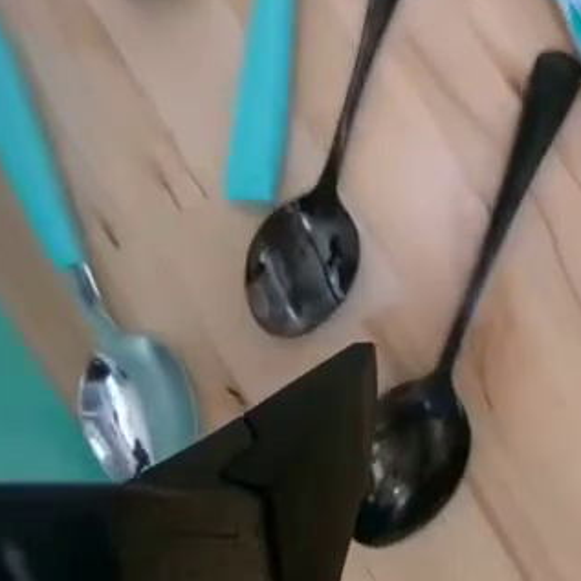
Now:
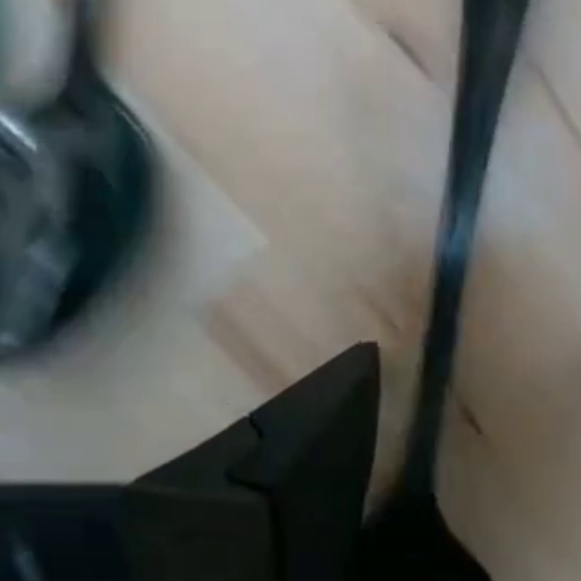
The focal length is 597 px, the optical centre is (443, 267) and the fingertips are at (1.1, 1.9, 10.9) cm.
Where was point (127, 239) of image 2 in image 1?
[347, 279]
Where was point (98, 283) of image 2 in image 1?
[343, 299]
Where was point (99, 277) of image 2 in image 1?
[344, 296]
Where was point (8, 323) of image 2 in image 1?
[302, 315]
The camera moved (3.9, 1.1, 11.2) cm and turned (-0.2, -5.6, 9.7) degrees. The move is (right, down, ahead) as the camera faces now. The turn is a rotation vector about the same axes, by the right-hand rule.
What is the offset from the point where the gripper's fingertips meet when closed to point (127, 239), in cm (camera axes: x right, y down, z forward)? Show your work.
In image 1: (347, 279)
Lens distortion: small
With the camera's turn undone = (347, 279) rotated by (0.2, 5.6, -9.7) degrees = (409, 288)
Shift in x = 409 − 127 = 282 px
Pixels from centre = 409 − 443 = -34 px
Depth = (focal length × move right − pixels from centre × move ahead) ÷ shift = (597 × 3.9 − (-34) × 11.2) ÷ 282 = (2328.3 − (-380.8)) ÷ 282 = 2709.1 ÷ 282 = 9.6 cm
Right of the camera = (x − centre x) × depth ÷ focal length = (127 − 443) × 9.6 ÷ 597 = -5.1 cm
Down from the camera = (y − centre y) × depth ÷ focal length = (239 − 267) × 9.6 ÷ 597 = -0.5 cm
From the fingertips = (right, down, depth) − fingertips = (-5.1, -0.5, 9.6) − (1.1, 1.9, 10.9) = (-6.2, -2.4, -1.3) cm
Is that point where the fingertips would close? no
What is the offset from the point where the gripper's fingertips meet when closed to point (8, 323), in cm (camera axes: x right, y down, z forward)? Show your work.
In image 1: (302, 315)
Lens distortion: small
With the camera's turn undone = (302, 315) rotated by (0.2, 5.6, -9.7) degrees = (372, 330)
Shift in x = 372 − 8 = 364 px
Pixels from centre = 372 − 443 = -71 px
Depth = (focal length × move right − pixels from centre × move ahead) ÷ shift = (597 × 3.9 − (-71) × 11.2) ÷ 364 = (2328.3 − (-795.2)) ÷ 364 = 3123.5 ÷ 364 = 8.6 cm
Right of the camera = (x − centre x) × depth ÷ focal length = (8 − 443) × 8.6 ÷ 597 = -6.3 cm
Down from the camera = (y − centre y) × depth ÷ focal length = (323 − 267) × 8.6 ÷ 597 = 0.8 cm
From the fingertips = (right, down, depth) − fingertips = (-6.3, 0.8, 8.6) − (1.1, 1.9, 10.9) = (-7.4, -1.1, -2.3) cm
Is that point where the fingertips would close? no
